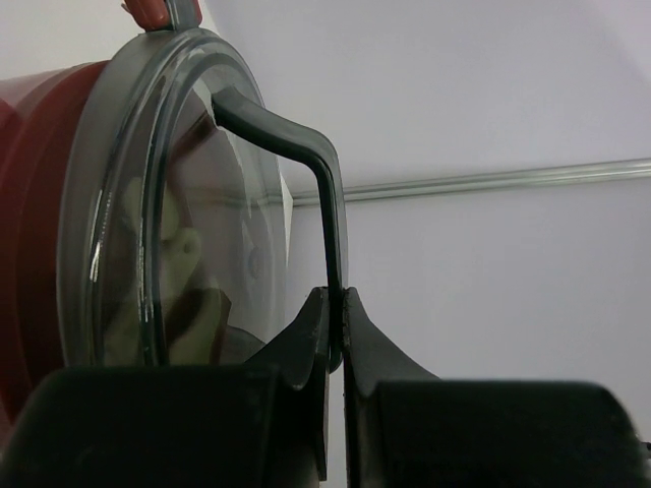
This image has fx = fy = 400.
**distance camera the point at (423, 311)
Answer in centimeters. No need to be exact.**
80 cm

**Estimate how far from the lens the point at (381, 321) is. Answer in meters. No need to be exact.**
0.80 m

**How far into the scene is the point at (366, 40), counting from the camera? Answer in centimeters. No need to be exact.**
62 cm

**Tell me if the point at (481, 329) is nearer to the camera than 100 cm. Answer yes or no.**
Yes

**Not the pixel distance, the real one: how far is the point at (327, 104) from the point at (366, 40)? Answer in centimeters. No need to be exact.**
14 cm

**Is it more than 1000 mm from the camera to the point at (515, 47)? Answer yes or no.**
No

